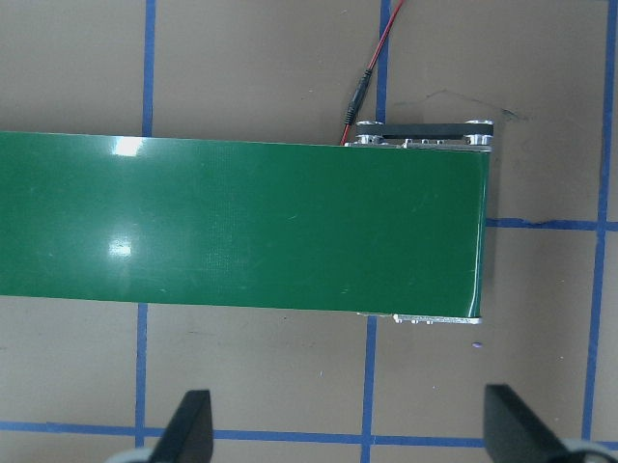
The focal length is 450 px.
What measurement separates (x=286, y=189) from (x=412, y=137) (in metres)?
0.128

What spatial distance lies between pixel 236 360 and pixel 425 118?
12.83 inches

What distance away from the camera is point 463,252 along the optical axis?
405 millimetres

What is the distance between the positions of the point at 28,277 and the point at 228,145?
219mm

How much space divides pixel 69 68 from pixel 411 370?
48.2 cm

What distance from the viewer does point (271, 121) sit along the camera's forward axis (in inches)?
18.33

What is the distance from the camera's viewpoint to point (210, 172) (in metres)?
0.401

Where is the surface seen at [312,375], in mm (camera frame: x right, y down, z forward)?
(-1, 156, 481)

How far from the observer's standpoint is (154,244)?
0.405 metres

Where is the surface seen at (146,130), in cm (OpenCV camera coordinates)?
(-17.4, -10.5, 46.6)

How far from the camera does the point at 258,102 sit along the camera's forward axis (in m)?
0.465

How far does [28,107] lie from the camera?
0.465 meters

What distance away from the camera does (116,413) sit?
1.586 feet

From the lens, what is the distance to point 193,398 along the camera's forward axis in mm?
136

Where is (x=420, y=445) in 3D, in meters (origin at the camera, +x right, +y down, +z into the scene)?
(0.117, 0.234, 0.486)

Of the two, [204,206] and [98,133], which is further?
[98,133]

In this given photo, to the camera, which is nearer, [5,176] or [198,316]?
[5,176]

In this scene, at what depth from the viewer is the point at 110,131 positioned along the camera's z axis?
1.530 feet

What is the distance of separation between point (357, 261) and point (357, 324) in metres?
0.103

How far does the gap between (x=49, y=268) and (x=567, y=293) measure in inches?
20.37
